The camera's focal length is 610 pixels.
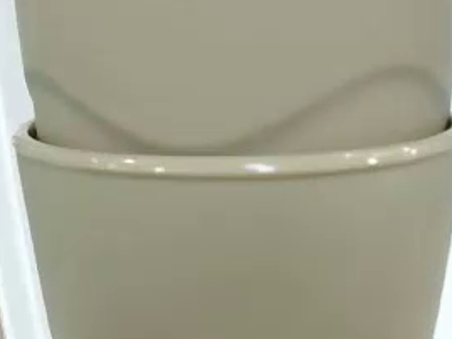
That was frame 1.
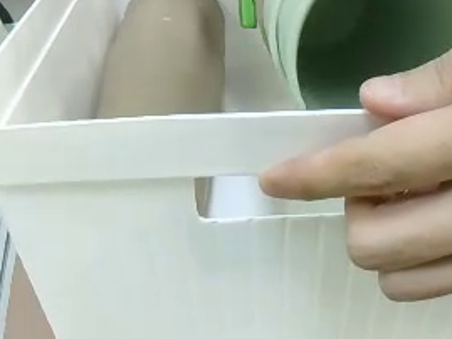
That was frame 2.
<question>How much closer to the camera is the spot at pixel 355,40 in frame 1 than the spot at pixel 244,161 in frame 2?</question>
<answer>15.8 cm</answer>
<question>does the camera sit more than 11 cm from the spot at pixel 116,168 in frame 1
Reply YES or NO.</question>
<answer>NO</answer>
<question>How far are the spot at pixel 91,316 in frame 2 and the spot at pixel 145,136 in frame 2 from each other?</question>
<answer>11.9 cm</answer>
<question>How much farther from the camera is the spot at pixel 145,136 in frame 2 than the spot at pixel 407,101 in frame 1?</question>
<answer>14.7 cm</answer>
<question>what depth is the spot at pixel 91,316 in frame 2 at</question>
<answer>29.2 cm</answer>
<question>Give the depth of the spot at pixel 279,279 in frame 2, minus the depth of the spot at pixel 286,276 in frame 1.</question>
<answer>20.3 cm</answer>
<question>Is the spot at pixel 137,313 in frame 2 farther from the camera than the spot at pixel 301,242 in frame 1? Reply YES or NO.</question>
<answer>YES</answer>
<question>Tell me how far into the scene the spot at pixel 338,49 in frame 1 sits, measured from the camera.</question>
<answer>6.5 cm</answer>
